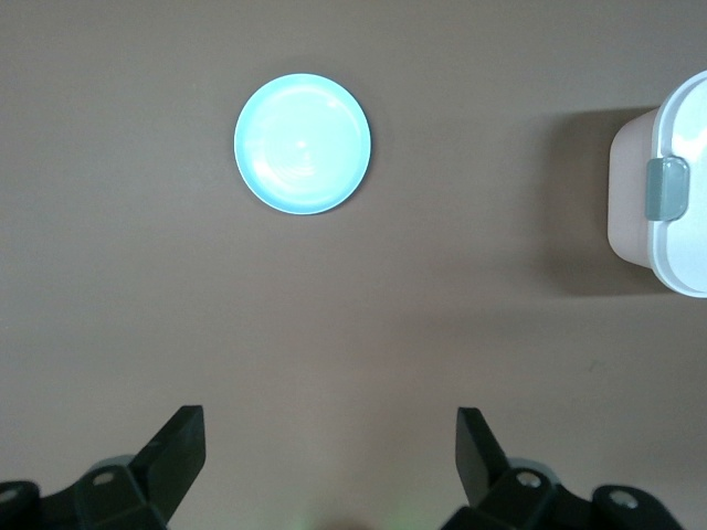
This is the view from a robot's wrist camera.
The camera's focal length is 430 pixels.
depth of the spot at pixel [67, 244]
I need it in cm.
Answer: 62 cm
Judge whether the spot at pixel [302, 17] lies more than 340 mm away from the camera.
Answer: Yes
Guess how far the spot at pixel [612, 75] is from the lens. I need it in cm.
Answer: 57 cm
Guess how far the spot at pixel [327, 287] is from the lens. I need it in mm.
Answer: 621 mm
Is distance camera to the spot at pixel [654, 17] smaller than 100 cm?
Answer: Yes
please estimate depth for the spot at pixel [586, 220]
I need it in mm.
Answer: 601 mm
